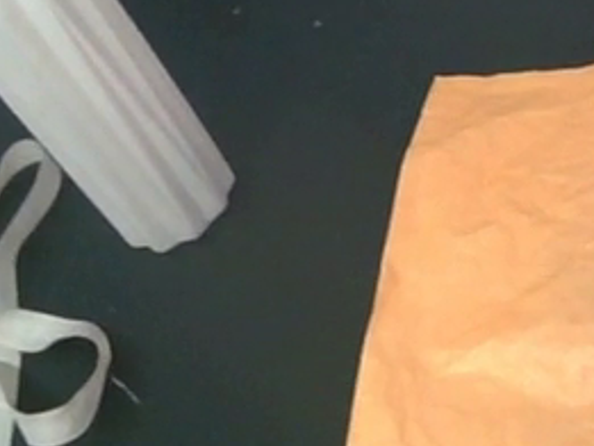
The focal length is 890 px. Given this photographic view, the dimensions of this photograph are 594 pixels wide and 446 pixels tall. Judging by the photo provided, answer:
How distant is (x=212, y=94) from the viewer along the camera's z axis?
2.124ft

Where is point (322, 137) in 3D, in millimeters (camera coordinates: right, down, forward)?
(17, -55, 571)

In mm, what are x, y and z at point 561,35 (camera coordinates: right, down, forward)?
(164, -116, 541)

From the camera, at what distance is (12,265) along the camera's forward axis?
61.0 centimetres

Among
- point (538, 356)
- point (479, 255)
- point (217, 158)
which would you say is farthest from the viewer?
point (217, 158)

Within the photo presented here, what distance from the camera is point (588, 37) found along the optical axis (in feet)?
1.737

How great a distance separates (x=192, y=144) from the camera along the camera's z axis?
1.761ft

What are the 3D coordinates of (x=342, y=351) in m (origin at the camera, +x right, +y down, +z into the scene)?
(0.024, 0.066, 0.461)

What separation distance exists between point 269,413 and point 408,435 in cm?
7.9

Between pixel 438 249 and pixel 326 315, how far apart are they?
0.231ft

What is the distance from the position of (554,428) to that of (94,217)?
1.149ft

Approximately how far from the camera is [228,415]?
46.5 cm

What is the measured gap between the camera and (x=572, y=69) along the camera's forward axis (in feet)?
1.692

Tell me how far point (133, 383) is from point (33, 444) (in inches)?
2.42

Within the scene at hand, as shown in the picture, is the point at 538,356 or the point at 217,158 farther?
the point at 217,158

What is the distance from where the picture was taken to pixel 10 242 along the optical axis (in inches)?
24.09

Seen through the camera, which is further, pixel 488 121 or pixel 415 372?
pixel 488 121

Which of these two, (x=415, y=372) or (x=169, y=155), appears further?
(x=169, y=155)

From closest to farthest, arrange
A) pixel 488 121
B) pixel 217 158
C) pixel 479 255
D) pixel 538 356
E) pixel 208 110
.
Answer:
pixel 538 356
pixel 479 255
pixel 488 121
pixel 217 158
pixel 208 110

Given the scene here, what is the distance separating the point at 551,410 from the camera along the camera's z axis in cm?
39.1

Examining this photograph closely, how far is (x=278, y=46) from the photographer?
0.653 m

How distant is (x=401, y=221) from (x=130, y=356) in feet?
0.575

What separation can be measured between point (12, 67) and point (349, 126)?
210mm
